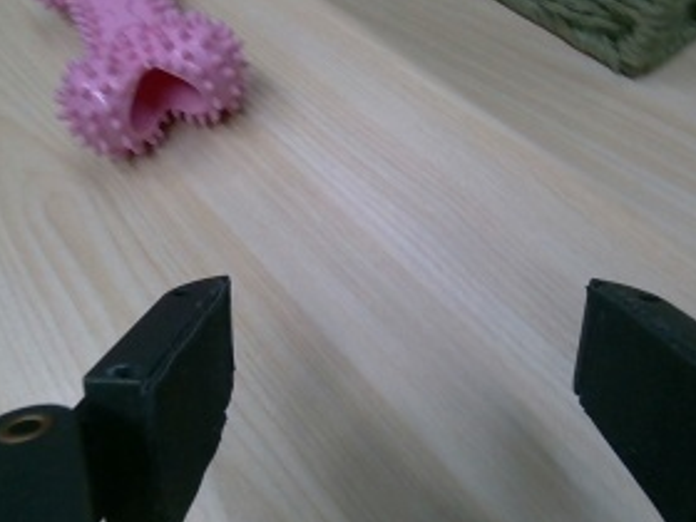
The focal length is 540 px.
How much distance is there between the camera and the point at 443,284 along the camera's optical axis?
0.14 metres

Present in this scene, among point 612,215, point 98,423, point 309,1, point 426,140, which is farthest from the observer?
point 309,1

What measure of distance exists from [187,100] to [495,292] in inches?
4.38

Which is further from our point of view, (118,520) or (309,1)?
(309,1)

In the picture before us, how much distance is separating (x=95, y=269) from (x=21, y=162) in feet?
0.19

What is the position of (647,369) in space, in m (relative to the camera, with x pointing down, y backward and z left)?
(0.015, -0.076, -0.043)

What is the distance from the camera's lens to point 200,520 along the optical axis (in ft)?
0.39

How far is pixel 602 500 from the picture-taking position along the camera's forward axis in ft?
0.37

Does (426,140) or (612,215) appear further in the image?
(426,140)

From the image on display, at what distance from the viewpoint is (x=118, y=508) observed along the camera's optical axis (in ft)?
0.22

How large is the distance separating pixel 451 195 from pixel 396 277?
3.1 centimetres

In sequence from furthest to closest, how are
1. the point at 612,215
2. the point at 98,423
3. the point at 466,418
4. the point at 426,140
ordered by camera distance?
the point at 426,140 → the point at 612,215 → the point at 466,418 → the point at 98,423

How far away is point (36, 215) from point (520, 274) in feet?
0.48

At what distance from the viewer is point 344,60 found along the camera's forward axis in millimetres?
189

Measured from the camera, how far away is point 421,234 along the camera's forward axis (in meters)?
0.15

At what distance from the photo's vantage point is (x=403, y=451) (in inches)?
4.81

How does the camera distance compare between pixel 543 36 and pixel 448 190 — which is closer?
pixel 448 190

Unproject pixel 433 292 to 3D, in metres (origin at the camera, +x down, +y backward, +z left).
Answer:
(0.008, -0.141, -0.022)

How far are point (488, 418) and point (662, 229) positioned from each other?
7.0cm

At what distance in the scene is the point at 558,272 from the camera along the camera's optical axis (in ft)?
0.46

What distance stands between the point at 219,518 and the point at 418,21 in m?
0.17

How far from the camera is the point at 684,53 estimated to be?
0.17 m

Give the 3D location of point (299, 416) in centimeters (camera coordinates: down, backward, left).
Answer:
(3.7, -12.9, 1.2)
